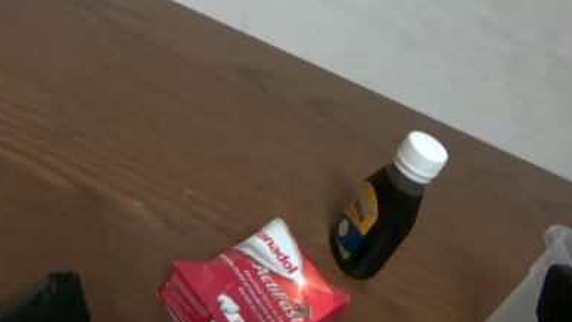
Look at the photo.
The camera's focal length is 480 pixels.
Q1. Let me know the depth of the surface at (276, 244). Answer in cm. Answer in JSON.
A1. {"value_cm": 29.6}

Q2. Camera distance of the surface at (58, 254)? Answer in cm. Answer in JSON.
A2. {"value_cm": 27.7}

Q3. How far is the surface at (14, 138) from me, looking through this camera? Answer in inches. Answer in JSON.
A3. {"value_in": 12.9}

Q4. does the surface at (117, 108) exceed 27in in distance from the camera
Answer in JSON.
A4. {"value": false}

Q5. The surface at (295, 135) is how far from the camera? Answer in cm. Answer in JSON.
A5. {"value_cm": 46.8}

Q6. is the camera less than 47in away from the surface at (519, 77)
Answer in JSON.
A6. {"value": true}

